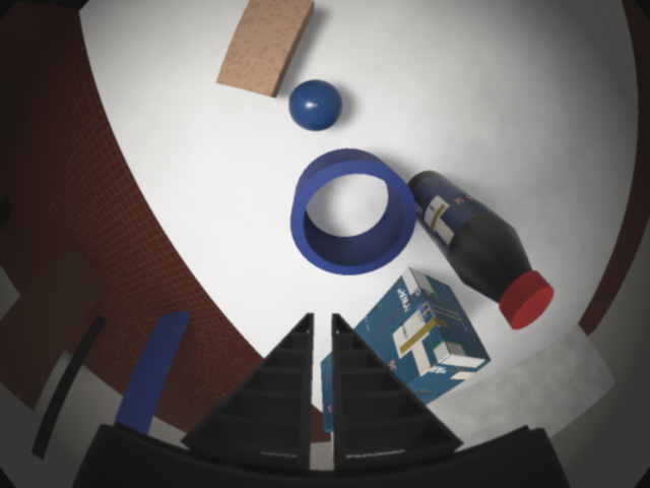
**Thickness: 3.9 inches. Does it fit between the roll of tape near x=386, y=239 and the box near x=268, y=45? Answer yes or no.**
No.

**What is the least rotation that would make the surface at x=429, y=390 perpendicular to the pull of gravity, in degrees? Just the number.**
0

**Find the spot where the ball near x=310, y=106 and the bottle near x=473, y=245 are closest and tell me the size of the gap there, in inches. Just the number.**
3.4

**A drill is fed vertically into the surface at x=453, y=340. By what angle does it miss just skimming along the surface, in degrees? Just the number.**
0

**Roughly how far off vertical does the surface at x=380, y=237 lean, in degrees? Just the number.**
0

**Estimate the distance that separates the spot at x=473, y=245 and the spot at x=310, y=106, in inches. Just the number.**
5.1

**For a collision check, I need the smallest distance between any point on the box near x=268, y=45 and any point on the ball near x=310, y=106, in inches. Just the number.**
0.5

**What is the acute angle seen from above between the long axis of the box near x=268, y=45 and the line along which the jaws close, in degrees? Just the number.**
69

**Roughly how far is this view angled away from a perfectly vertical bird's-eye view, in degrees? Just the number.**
32

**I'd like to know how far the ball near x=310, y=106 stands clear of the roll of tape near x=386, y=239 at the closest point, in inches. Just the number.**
0.8

